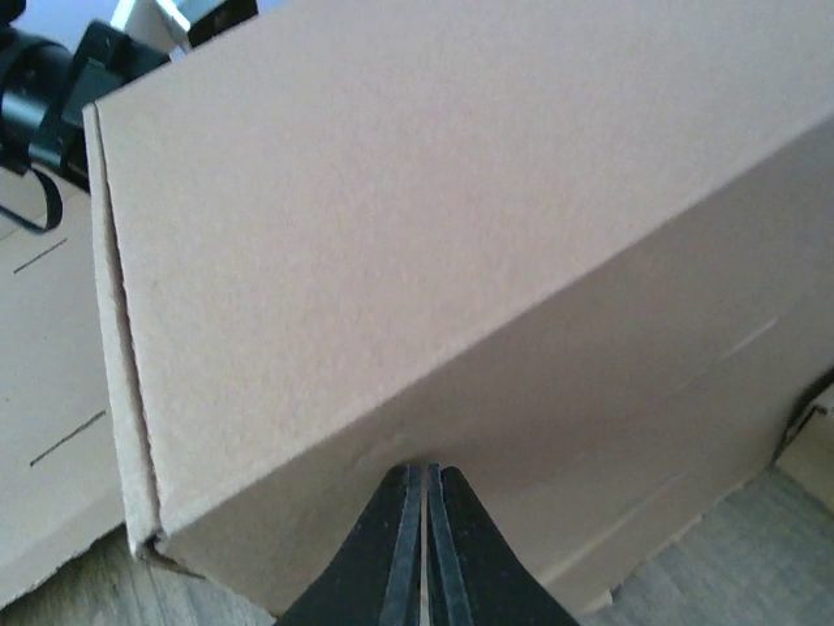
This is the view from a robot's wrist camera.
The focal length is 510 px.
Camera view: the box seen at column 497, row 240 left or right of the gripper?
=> right
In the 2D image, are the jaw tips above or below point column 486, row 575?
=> above
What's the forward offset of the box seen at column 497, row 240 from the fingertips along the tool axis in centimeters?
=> 1.4 centimetres
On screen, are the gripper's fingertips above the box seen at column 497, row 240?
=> no
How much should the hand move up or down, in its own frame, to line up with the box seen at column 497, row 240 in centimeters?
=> up by 4.5 centimetres
